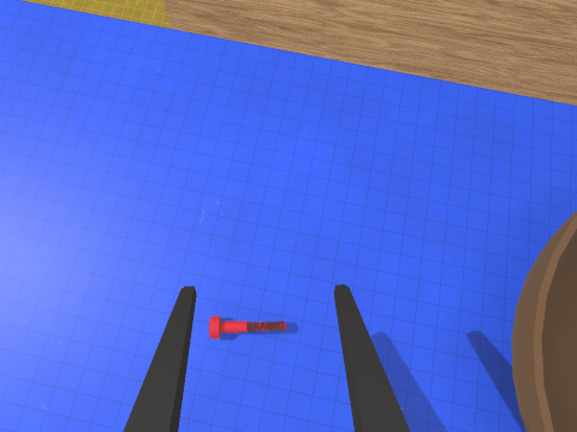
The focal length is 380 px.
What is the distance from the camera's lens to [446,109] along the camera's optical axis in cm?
24.4

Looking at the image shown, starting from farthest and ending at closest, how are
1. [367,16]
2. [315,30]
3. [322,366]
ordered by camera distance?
[315,30] → [367,16] → [322,366]

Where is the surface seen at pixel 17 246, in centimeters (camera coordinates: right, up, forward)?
(-15.3, -1.7, 20.3)

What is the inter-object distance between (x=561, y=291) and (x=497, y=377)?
0.190 feet

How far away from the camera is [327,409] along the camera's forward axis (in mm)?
193

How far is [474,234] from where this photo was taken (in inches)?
8.79

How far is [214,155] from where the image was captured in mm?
226

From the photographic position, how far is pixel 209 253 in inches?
8.26

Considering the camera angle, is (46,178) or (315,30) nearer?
(46,178)

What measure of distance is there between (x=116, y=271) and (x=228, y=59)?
150 millimetres

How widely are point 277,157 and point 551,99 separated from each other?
73.8 centimetres

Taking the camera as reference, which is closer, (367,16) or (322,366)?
(322,366)

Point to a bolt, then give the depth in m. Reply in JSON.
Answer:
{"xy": [241, 327], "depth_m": 0.192}

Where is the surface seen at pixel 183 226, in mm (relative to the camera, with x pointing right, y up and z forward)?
(-61, -6, 213)

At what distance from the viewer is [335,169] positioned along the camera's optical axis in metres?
0.228

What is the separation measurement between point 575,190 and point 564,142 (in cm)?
3.1

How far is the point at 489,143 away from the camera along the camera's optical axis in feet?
0.786

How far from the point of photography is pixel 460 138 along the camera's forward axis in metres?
0.239
